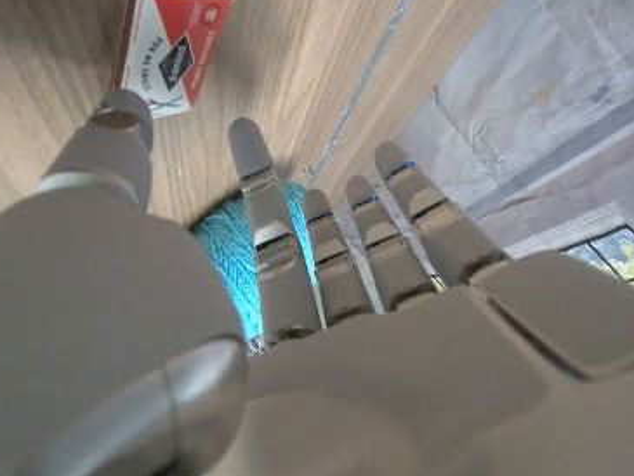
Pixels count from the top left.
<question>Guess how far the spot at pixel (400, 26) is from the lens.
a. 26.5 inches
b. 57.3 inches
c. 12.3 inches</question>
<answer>c</answer>
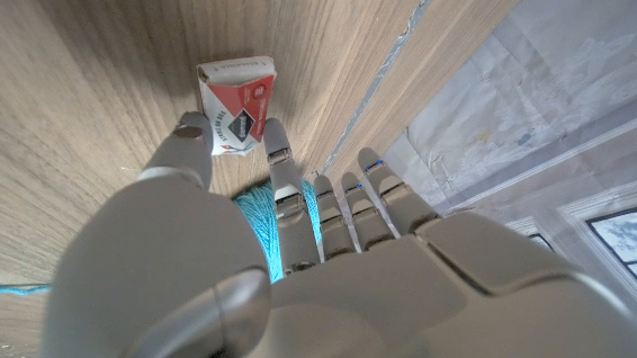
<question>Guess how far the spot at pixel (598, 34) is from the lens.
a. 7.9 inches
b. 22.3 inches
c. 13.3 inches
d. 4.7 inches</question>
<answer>c</answer>
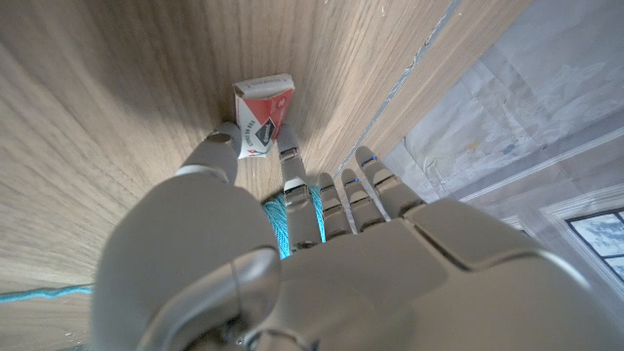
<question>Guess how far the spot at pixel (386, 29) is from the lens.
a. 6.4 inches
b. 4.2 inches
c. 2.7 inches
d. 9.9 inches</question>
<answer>a</answer>
